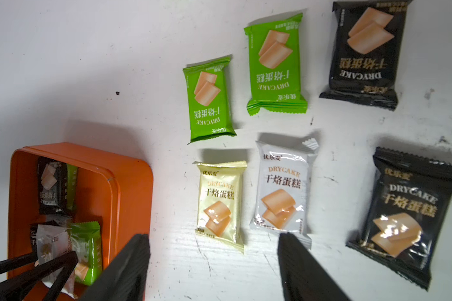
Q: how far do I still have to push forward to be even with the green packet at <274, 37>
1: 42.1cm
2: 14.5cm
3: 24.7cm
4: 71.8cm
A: 2
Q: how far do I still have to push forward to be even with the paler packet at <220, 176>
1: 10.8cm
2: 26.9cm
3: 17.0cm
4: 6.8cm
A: 1
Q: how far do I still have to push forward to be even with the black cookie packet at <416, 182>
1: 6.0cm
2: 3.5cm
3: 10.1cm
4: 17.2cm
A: 1
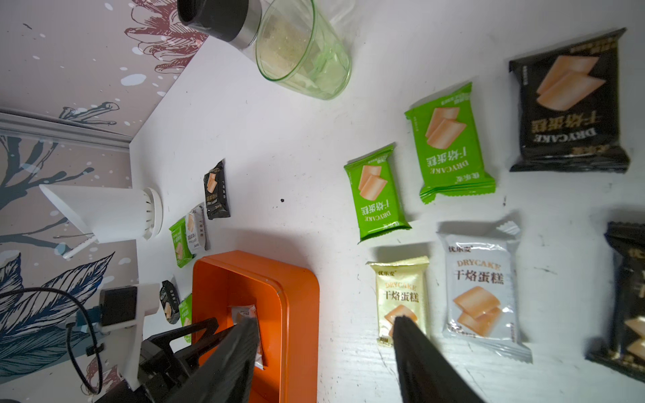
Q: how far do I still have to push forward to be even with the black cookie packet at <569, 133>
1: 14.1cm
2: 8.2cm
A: 2
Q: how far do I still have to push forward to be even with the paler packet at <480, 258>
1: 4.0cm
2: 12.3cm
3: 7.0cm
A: 3
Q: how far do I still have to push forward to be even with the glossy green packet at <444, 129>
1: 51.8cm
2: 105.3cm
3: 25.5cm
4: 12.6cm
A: 4
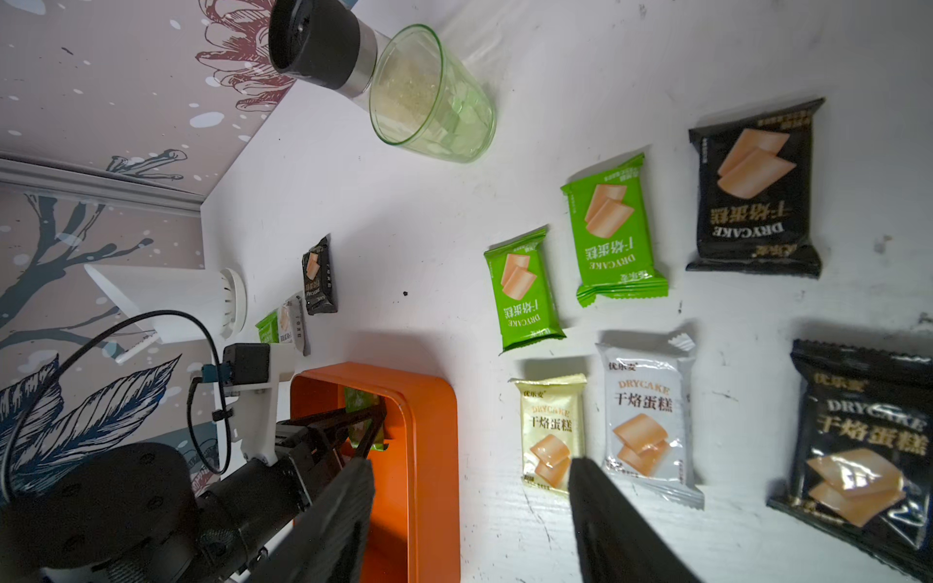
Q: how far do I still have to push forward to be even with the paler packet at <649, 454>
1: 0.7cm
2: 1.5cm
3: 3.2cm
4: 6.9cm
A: 4
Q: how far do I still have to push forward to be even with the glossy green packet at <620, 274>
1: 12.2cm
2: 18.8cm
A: 1
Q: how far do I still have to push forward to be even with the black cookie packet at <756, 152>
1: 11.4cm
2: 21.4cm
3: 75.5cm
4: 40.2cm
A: 1
